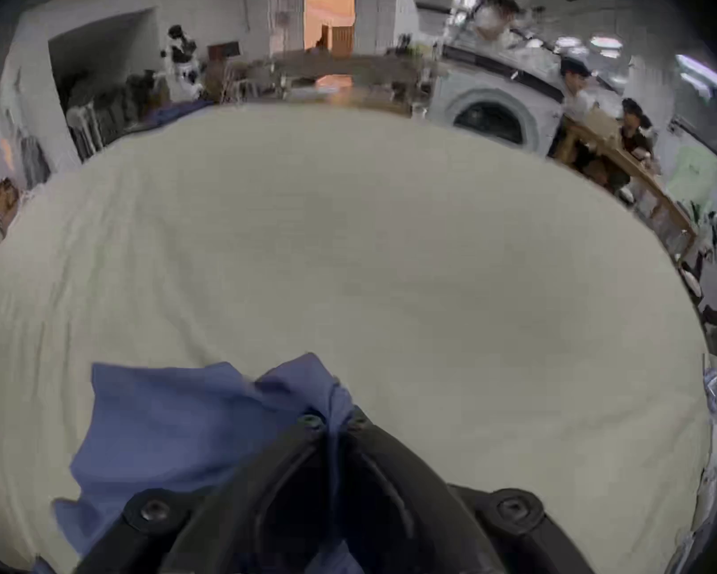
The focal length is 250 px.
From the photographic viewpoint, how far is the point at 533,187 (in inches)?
14.13

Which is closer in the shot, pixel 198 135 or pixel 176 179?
pixel 176 179

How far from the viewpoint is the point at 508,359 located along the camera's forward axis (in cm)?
15.0

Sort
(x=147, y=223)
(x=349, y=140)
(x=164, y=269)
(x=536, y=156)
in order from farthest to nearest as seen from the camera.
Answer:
(x=536, y=156)
(x=349, y=140)
(x=147, y=223)
(x=164, y=269)

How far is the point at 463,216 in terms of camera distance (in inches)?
9.93

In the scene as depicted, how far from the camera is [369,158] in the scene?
327 millimetres

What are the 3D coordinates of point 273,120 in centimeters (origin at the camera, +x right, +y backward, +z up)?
(-18.2, -47.3, 38.1)

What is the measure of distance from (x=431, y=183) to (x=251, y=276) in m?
0.24

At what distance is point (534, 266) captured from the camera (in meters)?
0.22

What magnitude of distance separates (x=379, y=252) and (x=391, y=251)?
1.1 centimetres

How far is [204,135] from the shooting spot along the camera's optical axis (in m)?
0.41

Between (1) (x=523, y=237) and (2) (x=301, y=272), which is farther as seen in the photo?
(1) (x=523, y=237)

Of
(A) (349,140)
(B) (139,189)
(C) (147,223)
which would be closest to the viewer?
(C) (147,223)

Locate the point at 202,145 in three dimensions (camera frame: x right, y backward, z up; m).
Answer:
(-0.284, -0.364, 0.270)

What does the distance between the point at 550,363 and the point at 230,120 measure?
75.4 cm

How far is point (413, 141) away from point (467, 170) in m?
0.13

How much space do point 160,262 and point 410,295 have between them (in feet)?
0.69

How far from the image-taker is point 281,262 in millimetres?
183

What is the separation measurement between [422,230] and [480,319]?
9.8 centimetres

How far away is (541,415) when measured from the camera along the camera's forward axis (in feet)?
0.41

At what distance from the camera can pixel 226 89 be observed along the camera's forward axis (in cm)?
287.4

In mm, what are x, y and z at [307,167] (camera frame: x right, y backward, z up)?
(-61, -294, 153)

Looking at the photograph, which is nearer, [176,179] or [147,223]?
[147,223]
